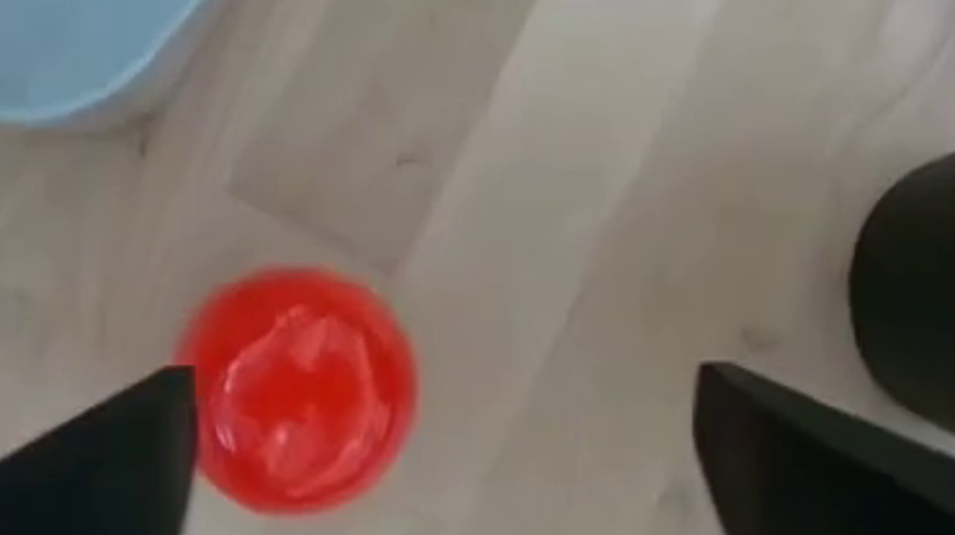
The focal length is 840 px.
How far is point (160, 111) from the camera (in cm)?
19.6
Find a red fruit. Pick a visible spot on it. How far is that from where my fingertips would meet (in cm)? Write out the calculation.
Where the fingertips would meet: at (443, 398), depth ≈ 10.9 cm
Red fruit: at (297, 389), depth ≈ 16.7 cm
Ahead = object depth - fingertip depth = 16.7 - 10.9 = 5.8 cm
Right of the fingertips ≈ -2.4 cm
Down from the fingertips ≈ 0.8 cm
Distance = √(ahead² + right² + down²) = √(5.8² + (-2.4)² + 0.8²) = 6.3 cm
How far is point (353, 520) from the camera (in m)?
0.203
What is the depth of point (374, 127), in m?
0.204
